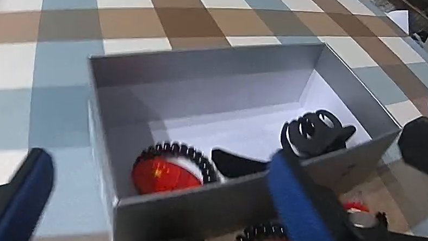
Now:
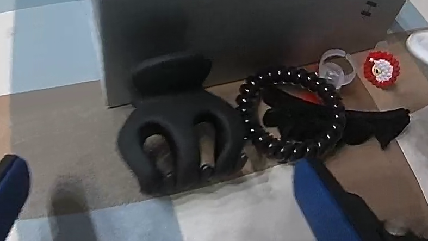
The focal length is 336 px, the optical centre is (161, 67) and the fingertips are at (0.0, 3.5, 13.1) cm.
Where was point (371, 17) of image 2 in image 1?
[351, 174]
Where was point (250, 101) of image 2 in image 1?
out of view
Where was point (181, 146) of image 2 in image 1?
out of view
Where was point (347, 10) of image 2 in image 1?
[328, 176]
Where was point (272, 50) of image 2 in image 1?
[258, 211]
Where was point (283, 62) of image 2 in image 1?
[269, 218]
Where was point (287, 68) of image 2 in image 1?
[272, 224]
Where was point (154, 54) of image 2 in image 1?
[155, 240]
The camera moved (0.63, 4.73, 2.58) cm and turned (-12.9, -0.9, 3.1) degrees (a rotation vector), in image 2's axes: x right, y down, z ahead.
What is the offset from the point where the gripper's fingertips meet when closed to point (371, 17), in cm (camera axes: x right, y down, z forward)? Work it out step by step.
Match in image 1: (351, 174)
Lens distortion: too large to triangulate
Depth by eye: about 16.0 cm
Right of the camera: about 11.8 cm
Down from the camera: about -2.8 cm
Offset = (right, down, depth) - fingertips = (11.8, -2.8, 16.0) - (0.0, 3.5, 13.1) = (11.8, -6.3, 2.9) cm
Between the fingers? no
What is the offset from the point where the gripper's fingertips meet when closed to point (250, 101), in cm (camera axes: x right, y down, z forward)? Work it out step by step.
Match in image 1: out of view, so can't triangulate
Depth by eye: about 15.2 cm
Right of the camera = (x - centre x) * depth / focal length = (250 - 161) * 15.2 / 336 = 4.0 cm
Down from the camera = (y - centre y) * depth / focal length = (101 - 67) * 15.2 / 336 = 1.5 cm
Offset = (right, down, depth) - fingertips = (4.0, 1.5, 15.2) - (0.0, 3.5, 13.1) = (4.0, -2.0, 2.1) cm
Between the fingers? no
